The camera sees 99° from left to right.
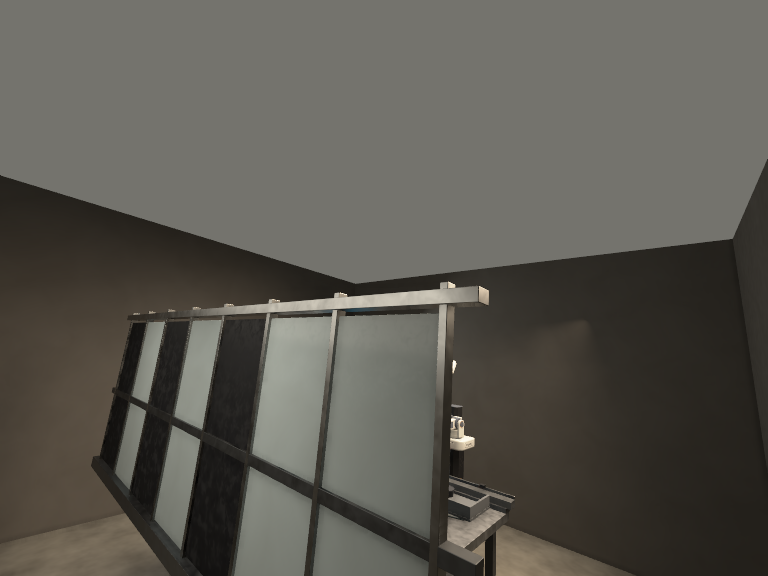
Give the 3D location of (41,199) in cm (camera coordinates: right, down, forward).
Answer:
(-313.9, -81.1, 303.4)

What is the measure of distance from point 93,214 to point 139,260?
57.5cm

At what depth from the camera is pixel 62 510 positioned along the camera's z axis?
117.55 inches

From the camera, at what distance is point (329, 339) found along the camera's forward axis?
1114 millimetres

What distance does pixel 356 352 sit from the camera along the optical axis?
102.2 cm

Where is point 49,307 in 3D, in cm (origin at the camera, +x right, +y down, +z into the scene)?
(-305.2, 17.8, 302.1)

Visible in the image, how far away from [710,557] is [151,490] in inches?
163.43

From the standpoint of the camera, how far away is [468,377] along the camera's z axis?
4.31 meters

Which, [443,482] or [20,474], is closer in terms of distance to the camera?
[443,482]

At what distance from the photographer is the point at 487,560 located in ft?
7.26

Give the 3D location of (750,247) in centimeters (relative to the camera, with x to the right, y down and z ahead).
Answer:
(269.7, -29.8, 243.7)

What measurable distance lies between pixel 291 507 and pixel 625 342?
354.8 centimetres

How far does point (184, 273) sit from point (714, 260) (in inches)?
214.42

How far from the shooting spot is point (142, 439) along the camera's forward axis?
202.0 centimetres

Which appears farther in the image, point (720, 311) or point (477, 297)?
point (720, 311)

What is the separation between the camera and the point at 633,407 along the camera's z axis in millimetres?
3186

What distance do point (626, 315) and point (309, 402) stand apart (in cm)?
353.5

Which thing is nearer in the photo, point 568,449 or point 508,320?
point 568,449

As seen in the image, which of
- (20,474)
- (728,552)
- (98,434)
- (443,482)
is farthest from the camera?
(98,434)

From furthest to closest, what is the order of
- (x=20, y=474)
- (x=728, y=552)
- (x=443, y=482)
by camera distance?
(x=20, y=474)
(x=728, y=552)
(x=443, y=482)

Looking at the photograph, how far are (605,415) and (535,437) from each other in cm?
75.0

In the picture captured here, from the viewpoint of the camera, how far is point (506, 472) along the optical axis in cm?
378.7

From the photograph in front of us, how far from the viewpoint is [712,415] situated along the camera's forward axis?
2.84 m
